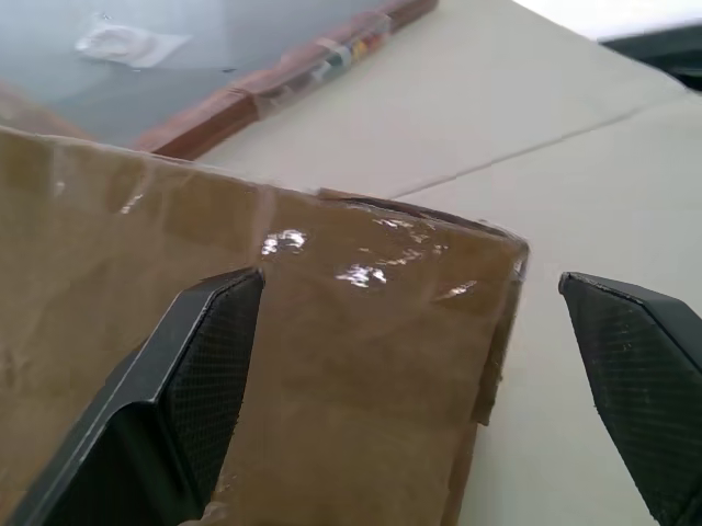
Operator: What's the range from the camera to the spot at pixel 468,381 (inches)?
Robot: Seen from the camera, the spot at pixel 468,381 lies at a depth of 4.3 inches.
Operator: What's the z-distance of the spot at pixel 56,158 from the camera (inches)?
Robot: The depth of the spot at pixel 56,158 is 5.0 inches.
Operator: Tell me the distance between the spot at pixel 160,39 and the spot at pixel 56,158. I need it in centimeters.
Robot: The direct distance between the spot at pixel 160,39 and the spot at pixel 56,158 works out to 20.8 centimeters.
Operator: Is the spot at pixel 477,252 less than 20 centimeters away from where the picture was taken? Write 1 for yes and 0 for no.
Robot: 1
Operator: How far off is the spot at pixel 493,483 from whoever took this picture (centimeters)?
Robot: Along the camera's viewing axis, the spot at pixel 493,483 is 10.8 centimeters out.
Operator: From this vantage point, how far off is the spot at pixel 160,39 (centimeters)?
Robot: The distance from the camera to the spot at pixel 160,39 is 29.1 centimeters.
